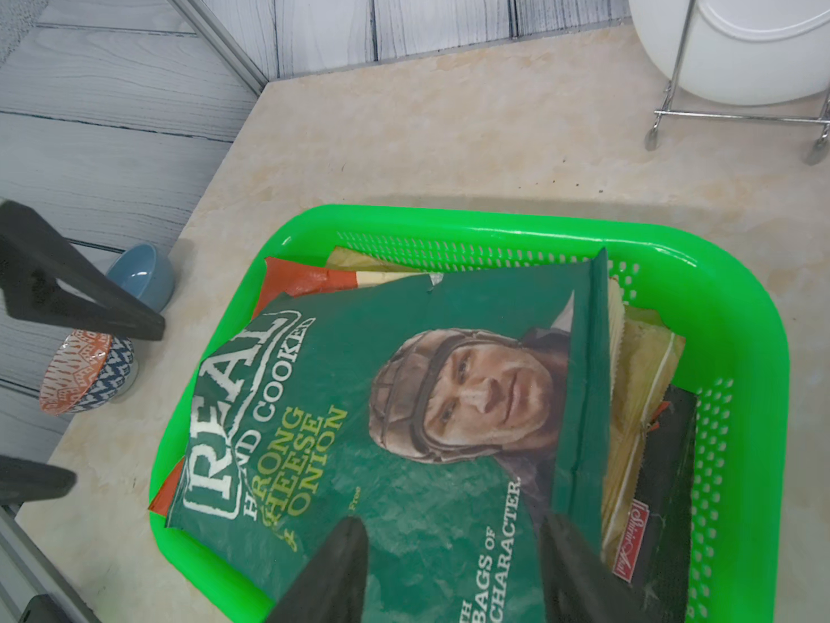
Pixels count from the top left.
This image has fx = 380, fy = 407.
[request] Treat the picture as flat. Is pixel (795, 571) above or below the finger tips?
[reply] Pixel (795, 571) appears below the finger tips in the picture.
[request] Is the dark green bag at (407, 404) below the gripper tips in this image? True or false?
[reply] False.
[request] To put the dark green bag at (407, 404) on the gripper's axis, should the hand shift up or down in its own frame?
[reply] To aim directly at the dark green bag at (407, 404), the end effector must shift, in its own frame, down.
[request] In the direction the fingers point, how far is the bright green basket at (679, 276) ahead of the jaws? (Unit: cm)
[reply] Still 13.0 centimeters.
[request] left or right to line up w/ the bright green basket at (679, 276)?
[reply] Should be right.
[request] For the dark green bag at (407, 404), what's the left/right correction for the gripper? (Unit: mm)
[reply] Roughly 28 millimeters left for the dark green bag at (407, 404).
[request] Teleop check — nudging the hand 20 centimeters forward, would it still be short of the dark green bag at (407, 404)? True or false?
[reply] False
